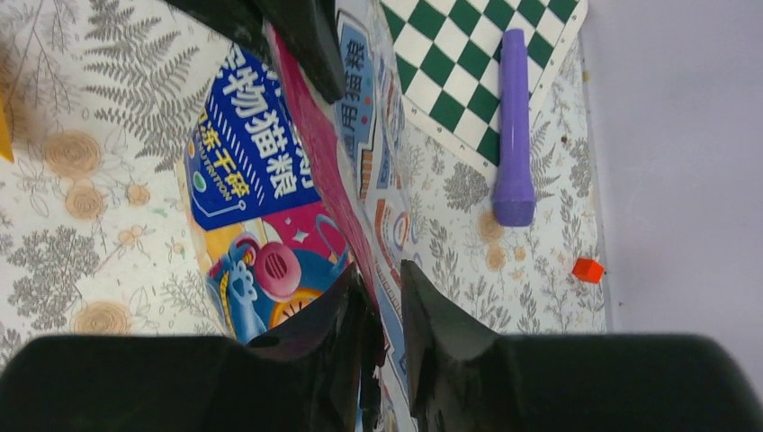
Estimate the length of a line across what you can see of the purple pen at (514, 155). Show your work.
Physical span ≈ 23.3 cm
Edge pixels: (514, 29), (514, 226)
Span in the image = 226 - 29 = 197 px
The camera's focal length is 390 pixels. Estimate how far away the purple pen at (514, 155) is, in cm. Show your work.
Depth = focal length * physical span / span in the image = 390 * 23.3 / 197 = 46.1 cm
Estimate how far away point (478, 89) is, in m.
0.467
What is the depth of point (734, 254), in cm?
42.3
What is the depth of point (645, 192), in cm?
50.2
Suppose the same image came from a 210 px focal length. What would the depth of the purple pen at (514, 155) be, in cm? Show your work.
Depth = focal length * physical span / span in the image = 210 * 23.3 / 197 = 24.8 cm
